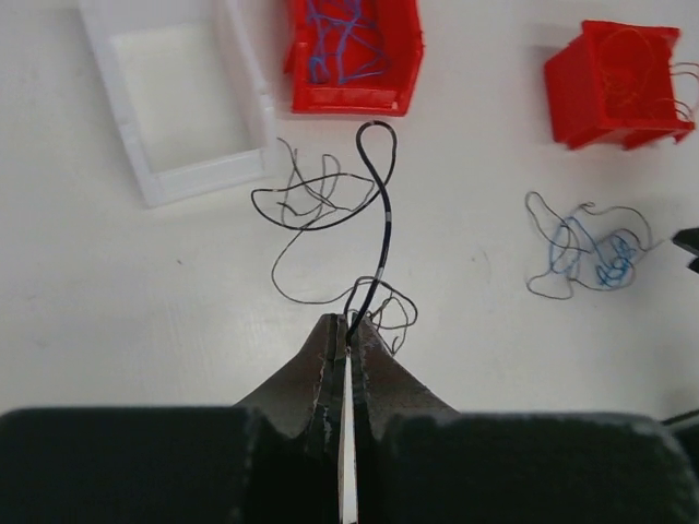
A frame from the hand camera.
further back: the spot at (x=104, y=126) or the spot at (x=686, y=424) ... the spot at (x=686, y=424)
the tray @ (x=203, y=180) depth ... 16.9 inches
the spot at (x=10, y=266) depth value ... 16.1 inches
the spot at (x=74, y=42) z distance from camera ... 17.1 inches
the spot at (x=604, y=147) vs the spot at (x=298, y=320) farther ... the spot at (x=604, y=147)
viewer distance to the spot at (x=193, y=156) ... 17.6 inches
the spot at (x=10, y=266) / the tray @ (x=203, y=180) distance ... 7.2 inches
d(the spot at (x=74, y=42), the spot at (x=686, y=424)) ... 31.7 inches
